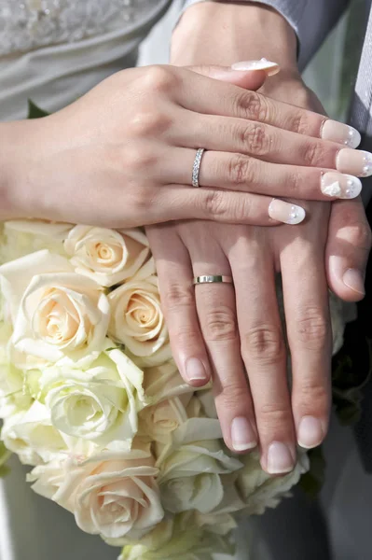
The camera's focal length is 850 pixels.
- dist pixel 66,455 to the white rose located at 105,492: 0.027 meters
- range to the green leaf located at 314,473: 0.485 meters
- pixel 85,170 depth: 0.429 meters
- Euclidean distance the green leaf located at 314,473 to pixel 161,101: 0.227 meters
- range to the white rose located at 105,492: 0.403 meters
